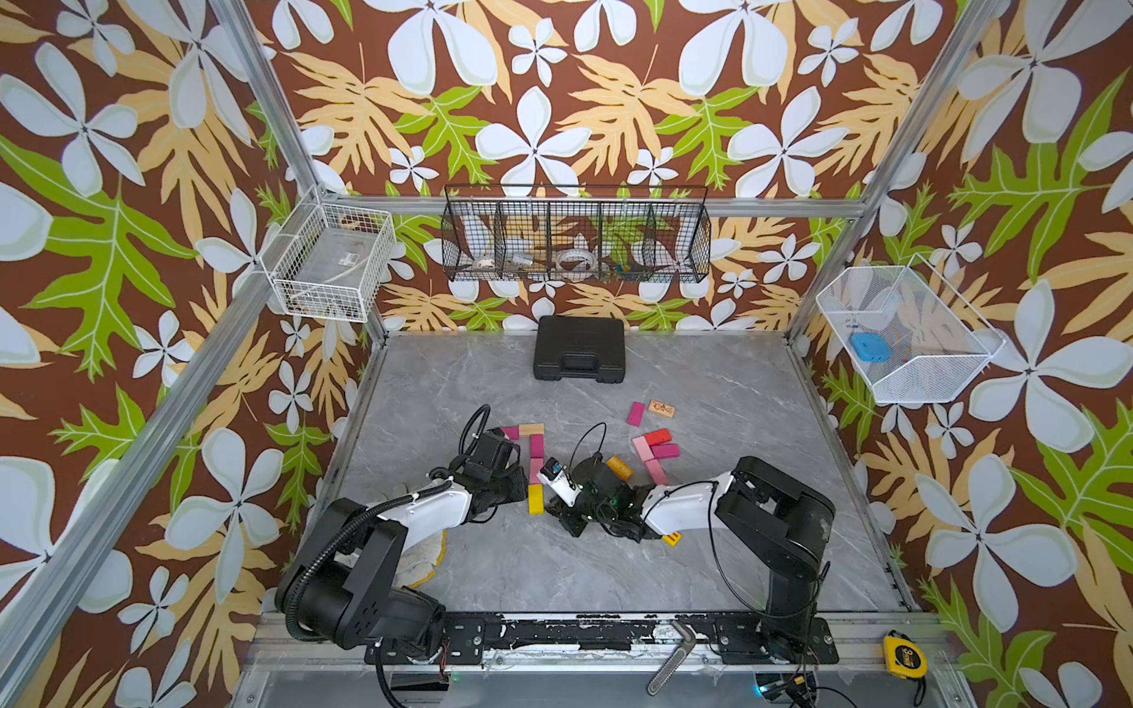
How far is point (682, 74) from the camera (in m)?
0.767
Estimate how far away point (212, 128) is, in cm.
66.8
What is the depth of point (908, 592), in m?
0.853
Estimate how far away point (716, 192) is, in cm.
93.6
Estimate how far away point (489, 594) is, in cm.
81.0
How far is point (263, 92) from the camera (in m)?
0.764
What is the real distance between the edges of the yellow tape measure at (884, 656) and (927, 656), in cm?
6.6
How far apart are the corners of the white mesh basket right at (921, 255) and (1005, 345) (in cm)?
23.8
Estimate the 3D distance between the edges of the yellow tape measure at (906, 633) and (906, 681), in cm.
7.3
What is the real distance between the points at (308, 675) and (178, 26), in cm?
102.7
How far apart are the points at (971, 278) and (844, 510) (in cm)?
49.1
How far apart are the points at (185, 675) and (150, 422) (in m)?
0.371
